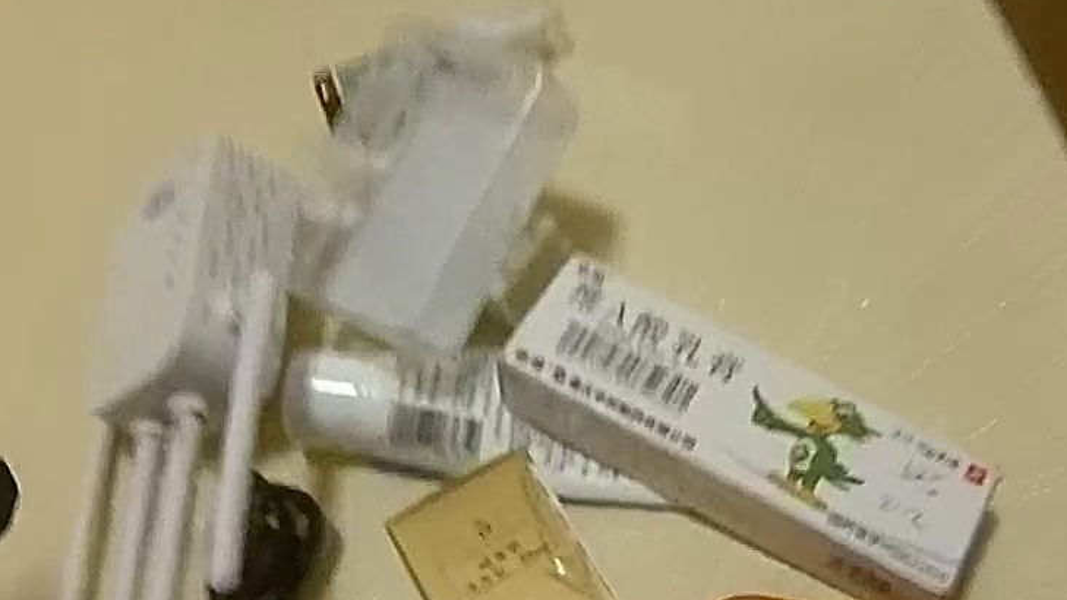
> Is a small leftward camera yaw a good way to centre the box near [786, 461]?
No.
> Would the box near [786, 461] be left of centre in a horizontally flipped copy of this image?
Yes.
